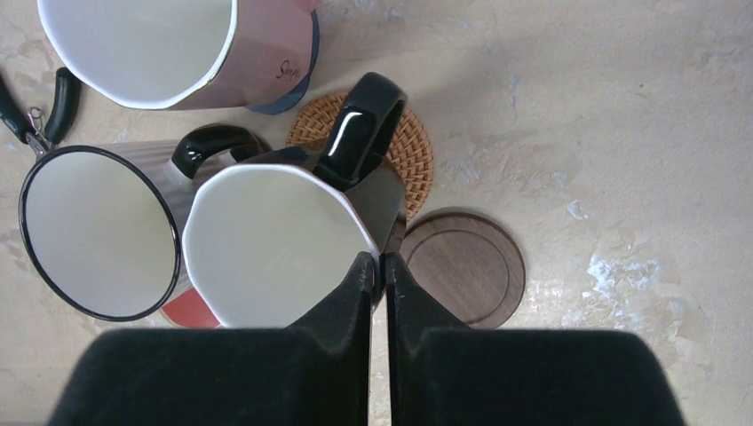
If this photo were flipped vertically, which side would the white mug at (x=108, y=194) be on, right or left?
Left
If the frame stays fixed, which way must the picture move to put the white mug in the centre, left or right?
Right
